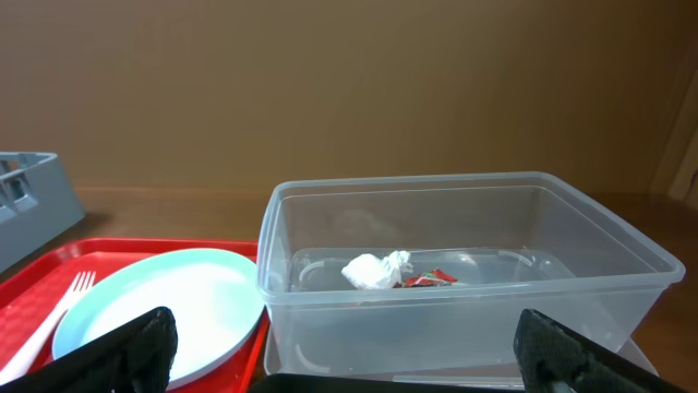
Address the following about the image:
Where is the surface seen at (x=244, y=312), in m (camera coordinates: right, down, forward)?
(-0.098, 0.114, 0.341)

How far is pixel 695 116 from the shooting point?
53.7 cm

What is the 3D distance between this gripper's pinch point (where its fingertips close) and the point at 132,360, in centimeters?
5.0

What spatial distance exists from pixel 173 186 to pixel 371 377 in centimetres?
51.6

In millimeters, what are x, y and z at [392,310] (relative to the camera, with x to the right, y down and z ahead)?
(32, 79, 242)

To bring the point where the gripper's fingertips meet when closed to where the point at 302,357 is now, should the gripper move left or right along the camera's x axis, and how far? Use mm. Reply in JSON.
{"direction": "left", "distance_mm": 33}

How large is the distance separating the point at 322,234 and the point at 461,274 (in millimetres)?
165

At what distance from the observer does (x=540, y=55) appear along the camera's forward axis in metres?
0.517

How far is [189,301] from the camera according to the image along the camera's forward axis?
14.20 inches

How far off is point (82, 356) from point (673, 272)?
0.333 m

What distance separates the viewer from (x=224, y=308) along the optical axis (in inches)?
13.81

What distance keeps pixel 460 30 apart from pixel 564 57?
6.32 inches

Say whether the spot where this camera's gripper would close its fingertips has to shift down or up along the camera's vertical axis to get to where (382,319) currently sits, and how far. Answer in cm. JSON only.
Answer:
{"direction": "down", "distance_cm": 5.2}

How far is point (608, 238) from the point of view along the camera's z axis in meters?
0.316

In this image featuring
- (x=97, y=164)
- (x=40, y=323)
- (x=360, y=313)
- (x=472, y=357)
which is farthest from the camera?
(x=97, y=164)

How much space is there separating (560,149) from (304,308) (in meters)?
0.533

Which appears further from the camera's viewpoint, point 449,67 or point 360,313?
point 449,67

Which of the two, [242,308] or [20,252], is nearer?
[242,308]

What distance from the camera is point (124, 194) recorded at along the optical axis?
614mm

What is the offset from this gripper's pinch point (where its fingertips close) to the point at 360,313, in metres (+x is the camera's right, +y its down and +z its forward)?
(0.010, 0.046, 0.146)

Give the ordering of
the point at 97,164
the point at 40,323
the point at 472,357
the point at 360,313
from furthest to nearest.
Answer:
1. the point at 97,164
2. the point at 40,323
3. the point at 472,357
4. the point at 360,313

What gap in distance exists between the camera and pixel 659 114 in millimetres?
544

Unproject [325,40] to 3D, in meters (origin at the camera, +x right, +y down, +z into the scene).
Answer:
(-0.030, -0.229, 0.524)

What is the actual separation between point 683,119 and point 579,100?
163 millimetres

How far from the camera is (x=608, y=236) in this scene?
31.6cm

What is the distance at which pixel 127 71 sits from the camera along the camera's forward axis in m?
0.559
